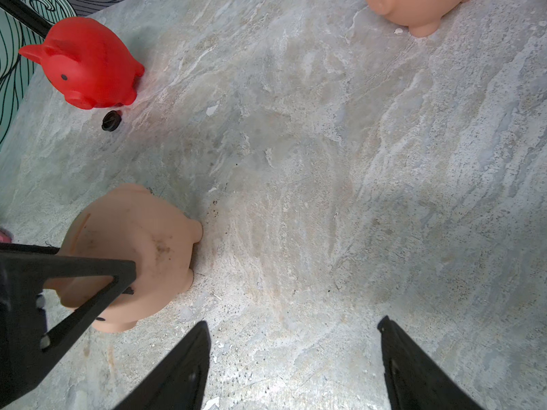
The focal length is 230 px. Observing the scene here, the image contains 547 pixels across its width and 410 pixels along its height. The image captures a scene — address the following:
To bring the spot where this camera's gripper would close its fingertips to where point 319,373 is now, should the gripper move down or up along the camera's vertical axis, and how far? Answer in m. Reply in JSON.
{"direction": "down", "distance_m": 0.085}

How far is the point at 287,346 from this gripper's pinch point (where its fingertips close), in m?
0.136

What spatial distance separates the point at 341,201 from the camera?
0.230 metres

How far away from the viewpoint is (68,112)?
0.467 m

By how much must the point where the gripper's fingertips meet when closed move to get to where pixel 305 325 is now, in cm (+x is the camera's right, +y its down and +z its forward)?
(2.3, 5.3, 11.6)

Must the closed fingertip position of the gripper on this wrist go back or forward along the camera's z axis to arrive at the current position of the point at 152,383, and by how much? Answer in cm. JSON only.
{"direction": "back", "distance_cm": 2.7}

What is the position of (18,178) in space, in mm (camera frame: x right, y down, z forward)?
(-480, -48, 470)

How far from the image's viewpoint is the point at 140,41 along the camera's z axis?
17.50 inches

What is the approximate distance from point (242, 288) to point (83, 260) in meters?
0.133

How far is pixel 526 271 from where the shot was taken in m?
0.164

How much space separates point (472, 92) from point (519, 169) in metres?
0.082

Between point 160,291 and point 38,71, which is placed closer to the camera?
point 160,291

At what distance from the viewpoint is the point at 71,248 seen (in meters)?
0.183

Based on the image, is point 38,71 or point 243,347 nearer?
point 243,347

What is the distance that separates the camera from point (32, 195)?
430 millimetres

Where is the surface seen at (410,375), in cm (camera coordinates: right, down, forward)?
(4.3, 4.9, 6.9)

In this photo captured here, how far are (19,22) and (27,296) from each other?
831 millimetres

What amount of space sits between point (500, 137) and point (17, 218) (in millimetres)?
692

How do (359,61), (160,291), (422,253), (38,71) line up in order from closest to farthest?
(422,253)
(160,291)
(359,61)
(38,71)

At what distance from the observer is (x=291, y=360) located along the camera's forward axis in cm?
20.7

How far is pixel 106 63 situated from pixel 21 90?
17.65 inches

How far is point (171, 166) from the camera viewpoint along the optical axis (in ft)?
1.072

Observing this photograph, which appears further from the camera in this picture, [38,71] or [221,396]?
[38,71]

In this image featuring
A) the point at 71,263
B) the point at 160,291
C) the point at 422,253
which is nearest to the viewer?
the point at 71,263

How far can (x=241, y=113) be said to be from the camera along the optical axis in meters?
0.309

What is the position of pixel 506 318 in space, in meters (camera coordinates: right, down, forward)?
(0.176, 0.080, 0.162)
